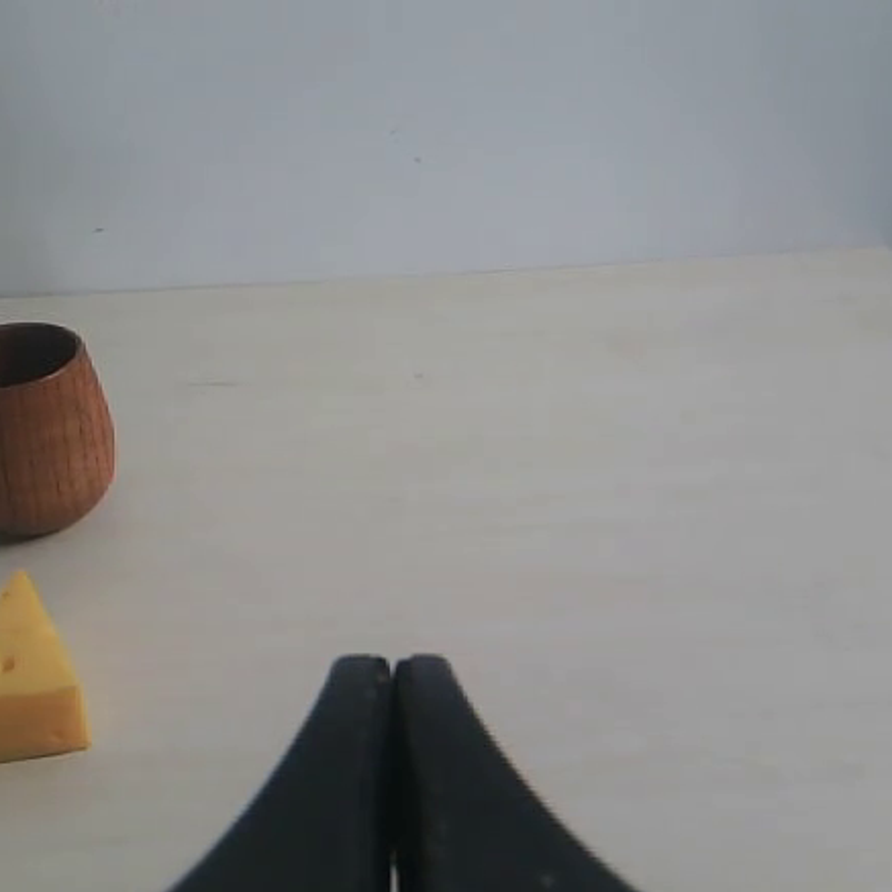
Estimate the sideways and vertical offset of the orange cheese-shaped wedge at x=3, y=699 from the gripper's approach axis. Go 0.116 m left and 0.105 m down.
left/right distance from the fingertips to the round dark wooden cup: Probably 0.139 m left.
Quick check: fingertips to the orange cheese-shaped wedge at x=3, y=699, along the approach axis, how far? 0.164 m forward.
